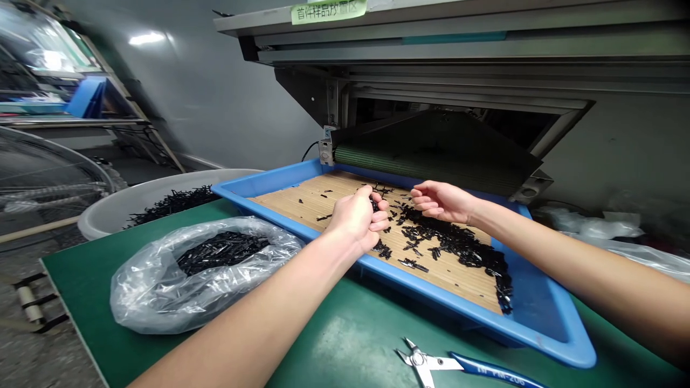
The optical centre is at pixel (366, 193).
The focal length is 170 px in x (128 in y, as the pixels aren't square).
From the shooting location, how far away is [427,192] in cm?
33.9

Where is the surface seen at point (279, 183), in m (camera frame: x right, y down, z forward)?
(-0.229, -0.034, 0.454)

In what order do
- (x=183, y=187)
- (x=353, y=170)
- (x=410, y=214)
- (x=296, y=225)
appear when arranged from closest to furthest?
(x=296, y=225) < (x=410, y=214) < (x=353, y=170) < (x=183, y=187)

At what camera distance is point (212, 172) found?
920mm

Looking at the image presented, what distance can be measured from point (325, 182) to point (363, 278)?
0.357 meters

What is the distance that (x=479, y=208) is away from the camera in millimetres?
265

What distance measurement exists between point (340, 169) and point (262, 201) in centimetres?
29.6

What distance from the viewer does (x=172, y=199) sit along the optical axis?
2.311ft

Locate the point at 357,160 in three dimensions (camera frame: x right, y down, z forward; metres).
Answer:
(-0.024, -0.112, 0.440)

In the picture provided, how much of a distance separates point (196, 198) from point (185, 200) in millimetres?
35

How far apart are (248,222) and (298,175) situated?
0.856 ft

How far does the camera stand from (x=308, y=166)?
51.7cm

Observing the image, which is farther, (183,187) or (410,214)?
(183,187)

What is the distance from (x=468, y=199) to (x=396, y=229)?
14.8 centimetres

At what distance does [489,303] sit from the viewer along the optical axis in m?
0.220

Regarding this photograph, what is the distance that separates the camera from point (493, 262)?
28.7 cm

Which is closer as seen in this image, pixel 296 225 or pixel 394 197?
pixel 296 225

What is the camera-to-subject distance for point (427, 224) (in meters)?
0.365

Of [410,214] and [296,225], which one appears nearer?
[296,225]

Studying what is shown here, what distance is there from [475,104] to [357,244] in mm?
564

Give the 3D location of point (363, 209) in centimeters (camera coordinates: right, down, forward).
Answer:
(-0.4, 2.5, 20.5)

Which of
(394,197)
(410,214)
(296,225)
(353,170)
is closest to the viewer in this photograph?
(296,225)

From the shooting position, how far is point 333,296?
0.771 feet
